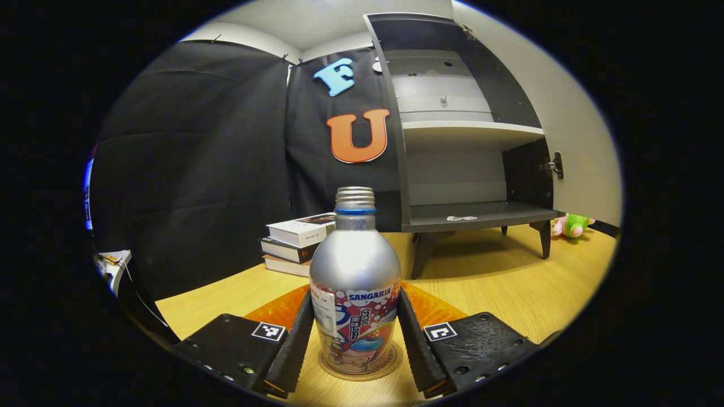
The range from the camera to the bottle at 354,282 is 8.7 cm.
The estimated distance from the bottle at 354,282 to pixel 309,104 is 100.4 cm.
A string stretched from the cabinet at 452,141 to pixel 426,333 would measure 41.0 cm.
